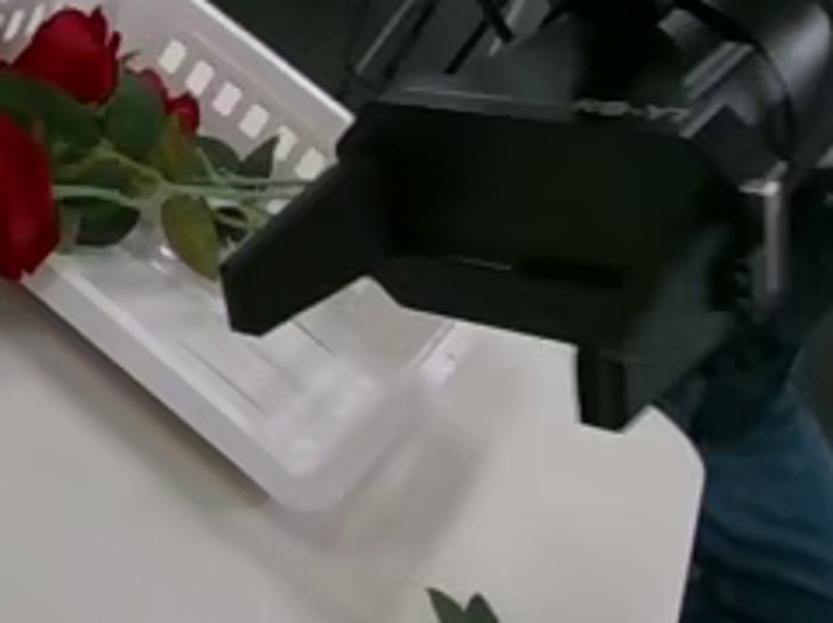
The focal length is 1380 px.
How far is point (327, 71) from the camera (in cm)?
344.7
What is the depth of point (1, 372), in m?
0.724
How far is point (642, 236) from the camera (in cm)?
33.3
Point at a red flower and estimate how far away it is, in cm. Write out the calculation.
Pixel: (82, 57)
Edges: (39, 32), (118, 69)
Size in pixels = sqrt((118 - 39)^2 + (69 - 32)^2) = 87 px
Actual size: about 5.1 cm
Distance from the camera = focal length * actual size / size in pixels = 1380 * 5.1 / 87 = 80.9 cm
